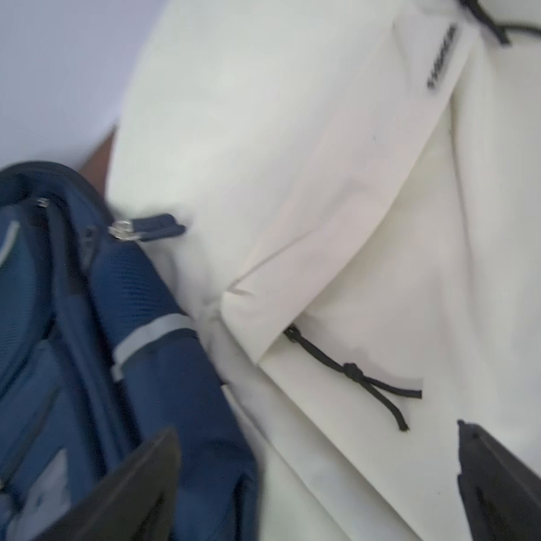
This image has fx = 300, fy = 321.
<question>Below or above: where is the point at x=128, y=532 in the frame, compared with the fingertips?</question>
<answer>In the frame, the point at x=128, y=532 is below the fingertips.</answer>
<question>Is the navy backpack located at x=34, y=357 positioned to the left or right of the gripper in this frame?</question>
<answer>Looks like left.</answer>
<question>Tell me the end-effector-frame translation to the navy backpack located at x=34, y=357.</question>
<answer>Move the gripper 188 millimeters to the left, 63 millimeters down and 106 millimeters forward.</answer>
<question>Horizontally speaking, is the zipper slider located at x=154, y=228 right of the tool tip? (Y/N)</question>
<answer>N.</answer>
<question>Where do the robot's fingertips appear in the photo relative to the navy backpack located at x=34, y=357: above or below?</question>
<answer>In the photo, the robot's fingertips are below the navy backpack located at x=34, y=357.</answer>
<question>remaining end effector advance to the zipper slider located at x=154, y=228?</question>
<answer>155 millimeters or so.</answer>
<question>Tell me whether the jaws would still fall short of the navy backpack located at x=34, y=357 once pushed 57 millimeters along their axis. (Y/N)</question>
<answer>Y.</answer>
